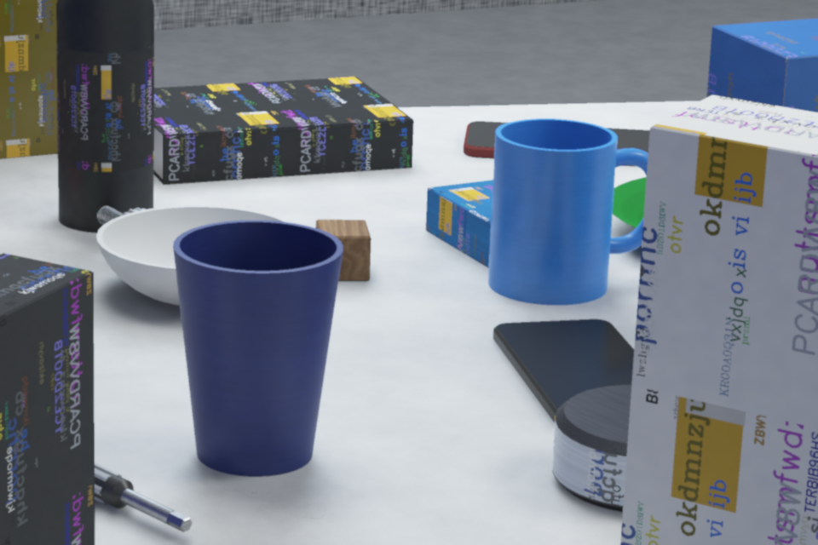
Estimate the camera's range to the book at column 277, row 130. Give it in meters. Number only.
1.63
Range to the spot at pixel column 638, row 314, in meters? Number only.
1.01
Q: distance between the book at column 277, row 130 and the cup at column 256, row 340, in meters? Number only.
0.51
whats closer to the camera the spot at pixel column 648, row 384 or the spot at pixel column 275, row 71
spot at pixel column 648, row 384
